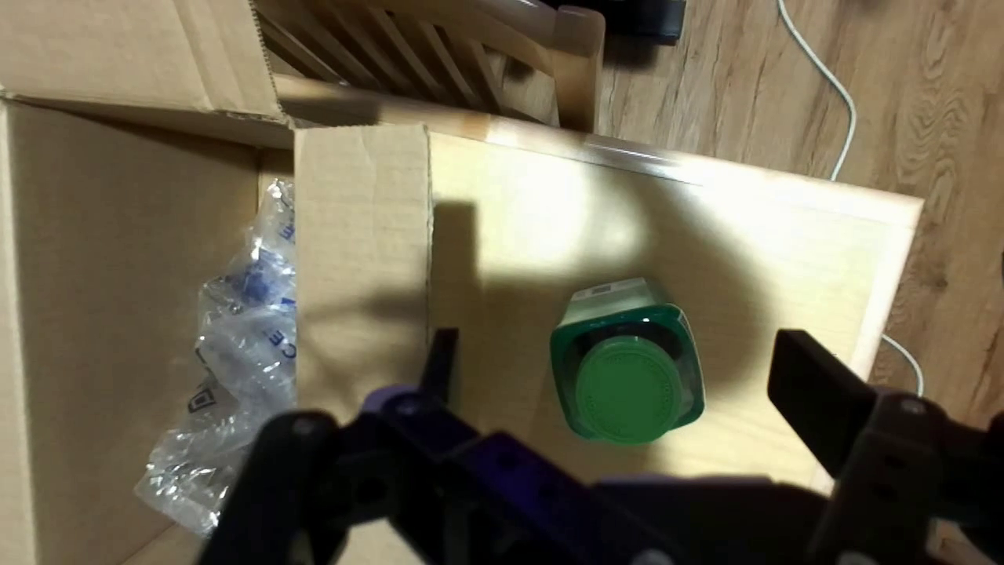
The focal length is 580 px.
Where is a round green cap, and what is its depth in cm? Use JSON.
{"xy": [629, 389], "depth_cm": 30.9}
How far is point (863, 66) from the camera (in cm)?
117.1
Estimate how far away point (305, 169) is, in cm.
27.3
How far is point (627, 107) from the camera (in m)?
1.242
